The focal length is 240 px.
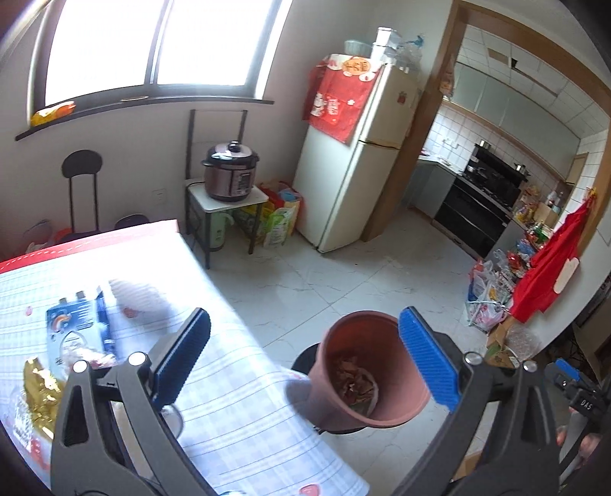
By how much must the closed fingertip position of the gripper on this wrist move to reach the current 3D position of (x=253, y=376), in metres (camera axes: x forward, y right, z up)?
(0.135, -0.068, -0.135)

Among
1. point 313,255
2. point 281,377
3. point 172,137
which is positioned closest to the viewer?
point 281,377

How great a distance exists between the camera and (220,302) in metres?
0.36

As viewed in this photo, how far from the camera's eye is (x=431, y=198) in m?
2.78

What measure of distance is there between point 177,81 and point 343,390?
1607 millimetres

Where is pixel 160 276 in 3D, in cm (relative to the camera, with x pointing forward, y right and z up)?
(37.4, -27.0, -5.7)

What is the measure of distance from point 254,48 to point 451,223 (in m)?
2.92

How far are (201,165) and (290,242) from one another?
0.85 metres

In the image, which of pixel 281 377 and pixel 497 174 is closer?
pixel 281 377

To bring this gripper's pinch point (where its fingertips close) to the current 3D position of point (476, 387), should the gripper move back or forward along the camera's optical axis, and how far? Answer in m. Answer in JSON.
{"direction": "back", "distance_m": 0.082}

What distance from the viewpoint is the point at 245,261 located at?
1477 millimetres

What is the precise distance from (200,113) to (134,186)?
0.56 meters

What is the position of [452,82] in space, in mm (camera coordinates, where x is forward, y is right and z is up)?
(1168, 1083, 1201)

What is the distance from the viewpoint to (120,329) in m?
0.27

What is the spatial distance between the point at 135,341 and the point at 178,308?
96 millimetres

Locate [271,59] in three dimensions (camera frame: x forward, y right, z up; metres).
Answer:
(1.098, -0.210, 1.141)

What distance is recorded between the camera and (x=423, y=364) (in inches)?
3.20

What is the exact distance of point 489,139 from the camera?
2.28 m

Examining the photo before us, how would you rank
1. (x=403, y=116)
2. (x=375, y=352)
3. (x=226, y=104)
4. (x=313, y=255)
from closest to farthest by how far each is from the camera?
(x=375, y=352) < (x=226, y=104) < (x=403, y=116) < (x=313, y=255)

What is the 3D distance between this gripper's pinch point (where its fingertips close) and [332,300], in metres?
1.34

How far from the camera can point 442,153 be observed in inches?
114.12

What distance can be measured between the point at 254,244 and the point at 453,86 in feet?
6.30

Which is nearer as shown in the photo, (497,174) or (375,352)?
(375,352)

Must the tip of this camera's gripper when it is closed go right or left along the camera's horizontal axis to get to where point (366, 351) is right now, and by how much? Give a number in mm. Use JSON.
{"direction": "right", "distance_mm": 154}

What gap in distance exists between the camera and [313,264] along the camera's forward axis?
1.65 meters

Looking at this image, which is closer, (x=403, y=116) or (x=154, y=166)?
(x=154, y=166)

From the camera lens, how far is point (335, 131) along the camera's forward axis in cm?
131.2
